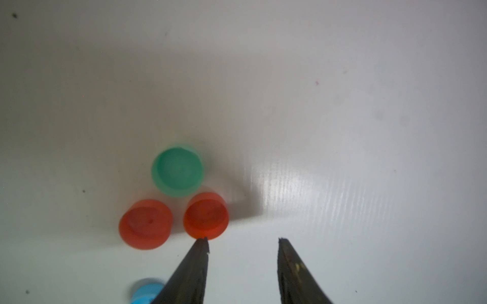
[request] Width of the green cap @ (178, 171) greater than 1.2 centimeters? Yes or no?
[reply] Yes.
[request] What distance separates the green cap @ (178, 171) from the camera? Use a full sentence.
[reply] Looking through the camera, the green cap @ (178, 171) is about 9.5 centimeters away.
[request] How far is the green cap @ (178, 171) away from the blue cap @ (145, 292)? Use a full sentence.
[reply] As the crow flies, the green cap @ (178, 171) to the blue cap @ (145, 292) is 8.2 centimeters.
